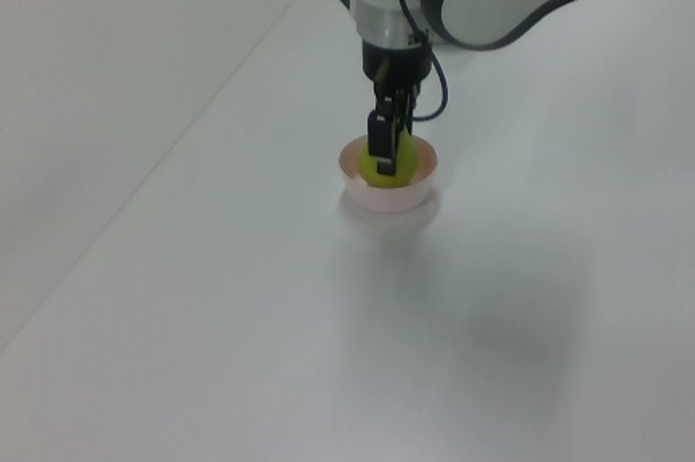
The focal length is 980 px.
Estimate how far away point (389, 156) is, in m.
1.042
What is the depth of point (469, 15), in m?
0.834
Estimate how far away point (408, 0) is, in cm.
94.4
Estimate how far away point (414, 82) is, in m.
1.019
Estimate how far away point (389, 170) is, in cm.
108.1
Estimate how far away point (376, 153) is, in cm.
105.0
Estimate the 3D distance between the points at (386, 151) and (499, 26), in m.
0.241
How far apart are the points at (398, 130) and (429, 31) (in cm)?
12.6
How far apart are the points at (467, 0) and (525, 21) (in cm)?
5.5
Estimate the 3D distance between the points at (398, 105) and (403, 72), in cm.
4.6
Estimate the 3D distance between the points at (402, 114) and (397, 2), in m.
0.149
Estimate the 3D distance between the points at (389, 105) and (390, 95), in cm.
1.2
